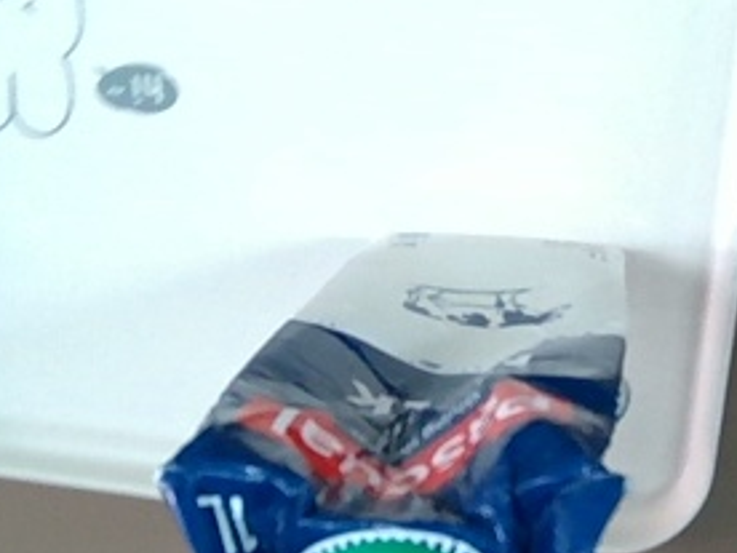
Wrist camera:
- What's the distance to the surface at column 359, row 295 from the camera position? (in centimeters)
- approx. 22.1 centimeters
- I'm checking: the surface at column 319, row 201 further than 80 centimeters from the camera? Yes or no?
- no
- Figure out whether the surface at column 647, row 233 or the milk seen at column 420, row 498 is nearer the camera.
- the milk seen at column 420, row 498
- From where the camera is, is the surface at column 369, row 423 the more distant one compared to the surface at column 375, row 84? Yes or no?
- no
- How far do you reckon the surface at column 369, row 423 is from the milk seen at column 420, row 498? (in centimeters)
- approx. 2.2 centimeters
